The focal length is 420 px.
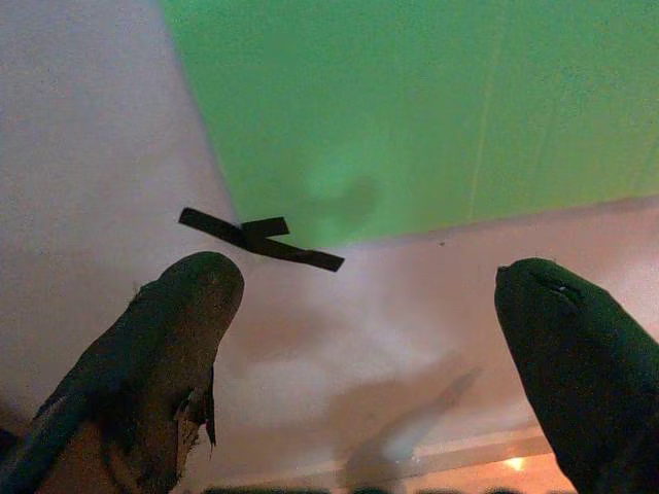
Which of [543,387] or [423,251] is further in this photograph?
[423,251]

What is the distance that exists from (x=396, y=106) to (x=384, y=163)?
0.04 metres

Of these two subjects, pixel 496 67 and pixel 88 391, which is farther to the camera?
pixel 496 67

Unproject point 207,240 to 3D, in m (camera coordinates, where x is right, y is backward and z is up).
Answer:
(-0.089, -0.296, 0.004)

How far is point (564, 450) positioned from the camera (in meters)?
0.07

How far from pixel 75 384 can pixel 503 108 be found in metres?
0.25

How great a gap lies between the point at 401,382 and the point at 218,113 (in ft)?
1.27

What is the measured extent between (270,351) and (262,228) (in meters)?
0.17

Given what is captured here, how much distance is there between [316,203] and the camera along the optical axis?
0.927 feet

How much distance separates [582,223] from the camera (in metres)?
0.33

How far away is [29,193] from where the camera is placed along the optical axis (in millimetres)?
252

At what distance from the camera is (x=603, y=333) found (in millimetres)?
66

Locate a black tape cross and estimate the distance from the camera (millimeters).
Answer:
[258,237], 298 millimeters

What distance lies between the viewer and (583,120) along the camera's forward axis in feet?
0.84

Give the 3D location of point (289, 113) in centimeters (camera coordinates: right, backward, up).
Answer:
(-2.4, -23.4, 7.4)

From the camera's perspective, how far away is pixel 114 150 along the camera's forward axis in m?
0.24

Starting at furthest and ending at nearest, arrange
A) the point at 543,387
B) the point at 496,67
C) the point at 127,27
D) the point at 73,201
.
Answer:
the point at 73,201
the point at 496,67
the point at 127,27
the point at 543,387

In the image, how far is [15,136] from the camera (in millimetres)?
226
